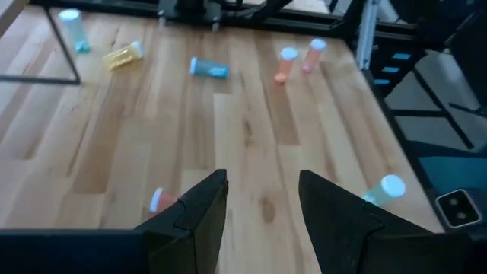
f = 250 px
Prompt: If a second camera were placed far out along the first camera's view direction, facing back at it, which object would it see as closer, the white cap at 393,185 or the pink bottle at 318,44?
A: the pink bottle B: the white cap
Response: A: the pink bottle

Prompt: Making a two-panel strip of the white cap at 393,185 and the pink bottle at 318,44 arranged as they are in the photo, which panel goes on the left, the pink bottle at 318,44 or the white cap at 393,185?
A: the white cap B: the pink bottle
Response: B: the pink bottle

Prompt: Of the white cap at 393,185 or the yellow bottle at 129,53, which would a right-moving sweep hit last?
A: the white cap B: the yellow bottle
Response: A: the white cap

Prompt: If your gaze crosses the photo side to side and lands on the yellow bottle at 129,53 earlier than the pink bottle at 318,44, which edge is it heading toward, left or right?
A: right B: left
Response: A: right

